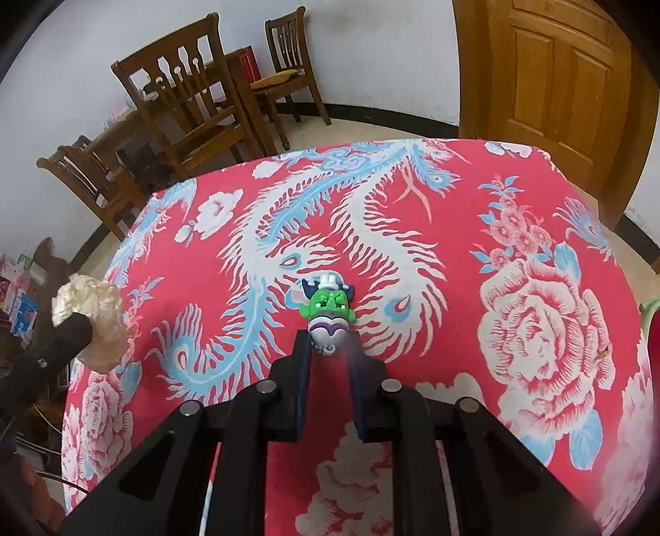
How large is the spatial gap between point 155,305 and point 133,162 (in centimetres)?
182.2

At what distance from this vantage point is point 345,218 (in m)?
0.193

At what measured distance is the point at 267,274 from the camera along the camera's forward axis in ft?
0.584

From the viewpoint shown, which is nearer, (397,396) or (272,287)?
(397,396)

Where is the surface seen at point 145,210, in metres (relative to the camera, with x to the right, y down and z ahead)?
(-0.277, -0.095, 0.304)

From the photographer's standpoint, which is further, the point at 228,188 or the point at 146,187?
the point at 146,187

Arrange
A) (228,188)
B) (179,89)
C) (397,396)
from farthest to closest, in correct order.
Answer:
(179,89) > (228,188) > (397,396)

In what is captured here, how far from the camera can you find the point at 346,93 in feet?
4.498

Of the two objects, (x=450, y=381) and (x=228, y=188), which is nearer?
(x=450, y=381)

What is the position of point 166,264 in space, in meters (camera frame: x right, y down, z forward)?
(-0.163, -0.009, 0.218)

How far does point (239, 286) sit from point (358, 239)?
0.302ft

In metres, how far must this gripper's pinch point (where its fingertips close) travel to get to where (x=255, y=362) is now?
0.049

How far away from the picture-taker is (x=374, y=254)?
0.167 m

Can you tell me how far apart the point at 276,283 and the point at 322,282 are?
35mm

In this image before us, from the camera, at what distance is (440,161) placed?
0.701 ft

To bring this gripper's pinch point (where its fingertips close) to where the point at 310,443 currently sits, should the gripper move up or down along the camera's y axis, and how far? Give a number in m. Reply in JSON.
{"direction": "down", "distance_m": 0.050}

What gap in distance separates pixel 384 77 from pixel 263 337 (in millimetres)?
1543

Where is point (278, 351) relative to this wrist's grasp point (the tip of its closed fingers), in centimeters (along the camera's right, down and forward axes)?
(-3.0, 1.0, 1.4)

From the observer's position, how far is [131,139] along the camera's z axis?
2.297 feet

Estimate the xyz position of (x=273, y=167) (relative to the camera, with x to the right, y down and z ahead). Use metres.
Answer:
(-0.062, -0.121, 0.269)

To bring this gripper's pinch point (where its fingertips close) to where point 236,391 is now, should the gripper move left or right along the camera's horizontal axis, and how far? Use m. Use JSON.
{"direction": "left", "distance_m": 0.055}

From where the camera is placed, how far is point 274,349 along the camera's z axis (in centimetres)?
14.4

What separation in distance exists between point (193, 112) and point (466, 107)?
122.3cm

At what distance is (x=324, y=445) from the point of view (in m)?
0.106

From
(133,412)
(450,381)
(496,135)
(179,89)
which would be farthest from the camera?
(496,135)

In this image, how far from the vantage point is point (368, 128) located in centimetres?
143.4

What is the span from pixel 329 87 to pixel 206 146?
1075 mm
